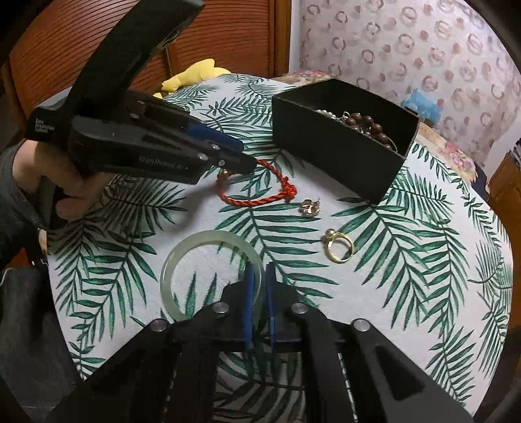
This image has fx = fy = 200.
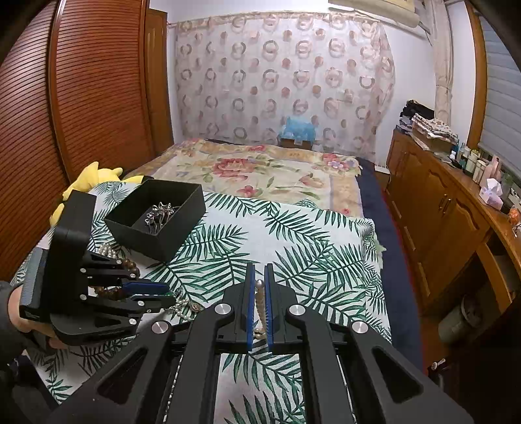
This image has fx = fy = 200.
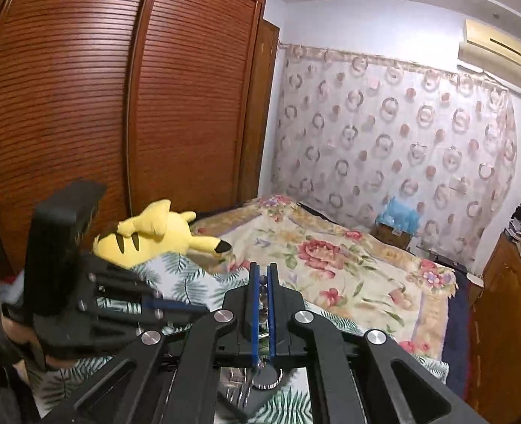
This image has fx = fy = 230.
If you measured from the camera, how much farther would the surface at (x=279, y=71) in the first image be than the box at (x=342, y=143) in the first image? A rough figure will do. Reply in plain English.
It's 101 centimeters deeper.

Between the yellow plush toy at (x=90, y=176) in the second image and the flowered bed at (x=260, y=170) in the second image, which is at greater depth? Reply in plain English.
The flowered bed sits farther back.

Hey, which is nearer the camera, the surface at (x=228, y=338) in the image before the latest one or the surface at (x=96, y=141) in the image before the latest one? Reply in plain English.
The surface at (x=228, y=338) in the image before the latest one, it seems.

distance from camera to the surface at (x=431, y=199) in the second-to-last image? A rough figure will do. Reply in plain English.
Roughly 97 centimeters from the viewpoint.

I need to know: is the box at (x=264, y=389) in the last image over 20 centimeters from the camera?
yes

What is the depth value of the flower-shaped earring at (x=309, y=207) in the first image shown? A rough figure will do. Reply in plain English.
Estimated at 15 centimeters.

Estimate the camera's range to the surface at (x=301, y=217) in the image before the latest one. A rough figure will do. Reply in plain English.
Somewhere near 34 centimeters.

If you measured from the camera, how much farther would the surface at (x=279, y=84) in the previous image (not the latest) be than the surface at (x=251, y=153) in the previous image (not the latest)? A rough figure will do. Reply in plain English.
by 36 centimeters

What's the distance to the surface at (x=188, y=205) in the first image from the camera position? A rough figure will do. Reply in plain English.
The depth is 17 centimeters.

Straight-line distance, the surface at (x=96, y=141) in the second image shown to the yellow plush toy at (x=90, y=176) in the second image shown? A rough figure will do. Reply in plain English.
Close to 41 centimeters.

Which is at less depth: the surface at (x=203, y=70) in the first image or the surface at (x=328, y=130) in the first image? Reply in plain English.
Pretty sure it's the surface at (x=328, y=130) in the first image.

